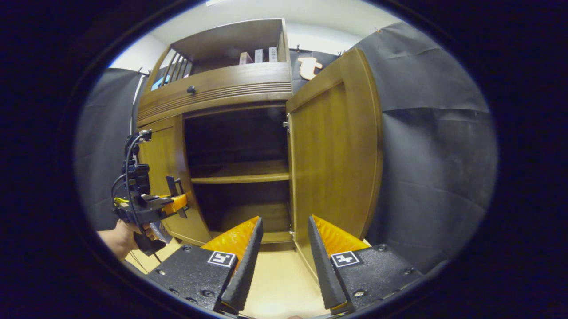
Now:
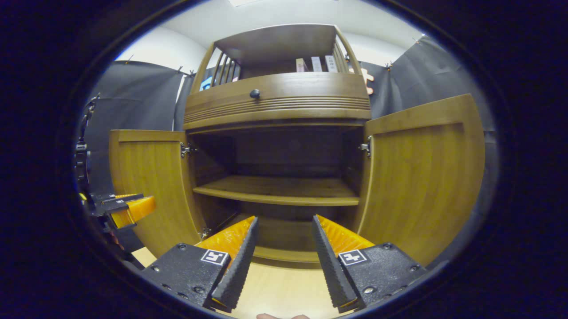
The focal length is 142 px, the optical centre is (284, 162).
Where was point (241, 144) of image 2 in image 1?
[189, 136]
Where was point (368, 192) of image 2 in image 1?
[293, 166]
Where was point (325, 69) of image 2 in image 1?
[267, 60]
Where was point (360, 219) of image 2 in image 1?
[292, 192]
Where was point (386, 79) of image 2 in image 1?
hidden
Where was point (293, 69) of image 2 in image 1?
[237, 62]
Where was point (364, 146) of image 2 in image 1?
[285, 123]
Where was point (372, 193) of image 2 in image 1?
[295, 166]
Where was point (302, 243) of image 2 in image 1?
hidden
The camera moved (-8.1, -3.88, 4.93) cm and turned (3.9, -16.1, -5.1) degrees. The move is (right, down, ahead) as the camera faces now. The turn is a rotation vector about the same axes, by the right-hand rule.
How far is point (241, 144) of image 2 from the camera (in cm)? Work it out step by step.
In image 1: (189, 136)
Lens distortion: too large to triangulate
Depth by eye ≈ 73.1 cm
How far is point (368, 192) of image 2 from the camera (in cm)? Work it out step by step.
In image 1: (293, 166)
Lens distortion: too large to triangulate
Depth by eye ≈ 28.7 cm
